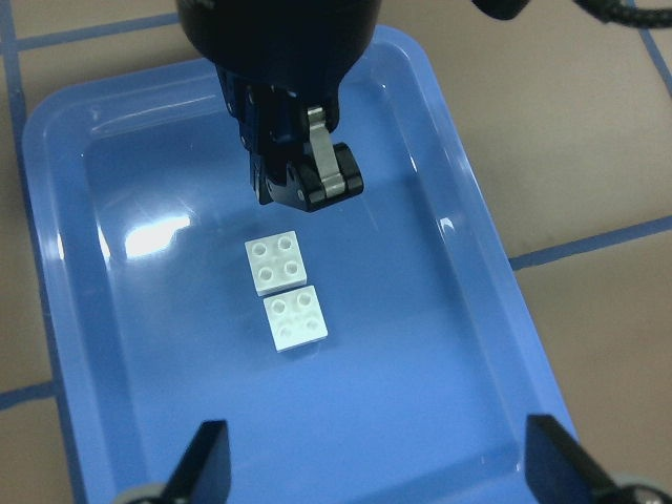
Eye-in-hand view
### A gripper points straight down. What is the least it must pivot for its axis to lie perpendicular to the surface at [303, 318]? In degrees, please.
about 3°

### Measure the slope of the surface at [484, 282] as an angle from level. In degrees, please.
about 71°

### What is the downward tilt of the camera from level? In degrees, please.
about 75°

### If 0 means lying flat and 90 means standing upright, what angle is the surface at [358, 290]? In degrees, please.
about 1°

